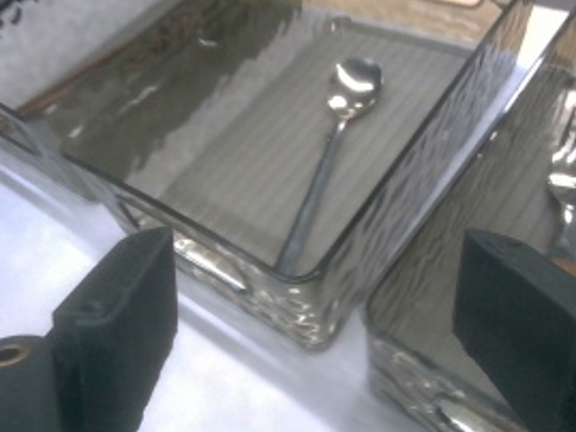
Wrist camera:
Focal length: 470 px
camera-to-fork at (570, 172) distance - 0.272 metres
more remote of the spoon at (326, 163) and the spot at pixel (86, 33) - the spot at pixel (86, 33)
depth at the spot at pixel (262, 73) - 0.348 metres
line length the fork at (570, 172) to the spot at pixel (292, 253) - 0.167 metres
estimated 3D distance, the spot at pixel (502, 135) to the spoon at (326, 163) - 0.111 metres
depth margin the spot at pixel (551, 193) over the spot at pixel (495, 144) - 0.053 metres
